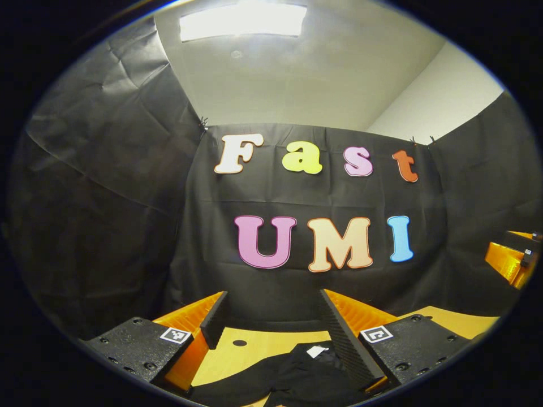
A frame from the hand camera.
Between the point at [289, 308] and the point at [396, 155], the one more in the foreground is the point at [289, 308].
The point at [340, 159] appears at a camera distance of 97.5 centimeters.
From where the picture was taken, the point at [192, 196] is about 96.2 centimeters away.
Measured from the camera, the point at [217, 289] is 79.6 centimeters away.
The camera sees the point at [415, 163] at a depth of 89.3 centimeters.
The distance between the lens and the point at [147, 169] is 58.3 centimeters.
